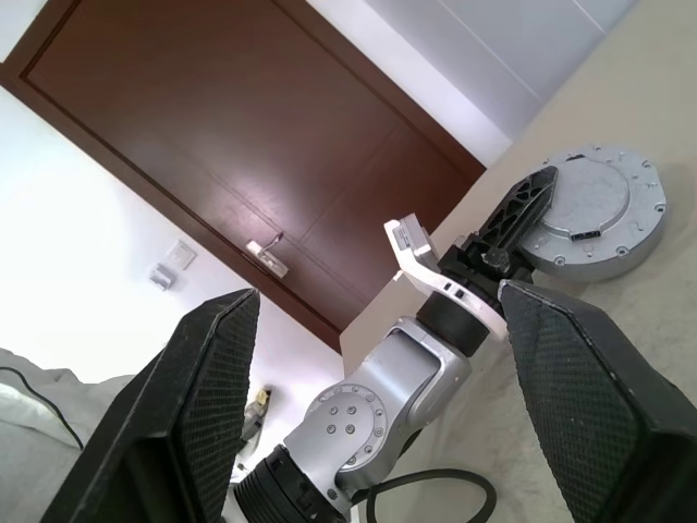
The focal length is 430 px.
Question: Is pixel (459,355) more distant from the camera than 40 centimeters?
A: Yes B: No
Answer: B

Question: Is pixel (608,397) more distant from the camera than 10 centimeters?
A: Yes B: No
Answer: B

Question: Is pixel (425,364) more distant from the camera than 60 centimeters?
A: No B: Yes
Answer: A

Question: Is pixel (240,364) more distant from the camera than 20 centimeters?
A: Yes B: No
Answer: B

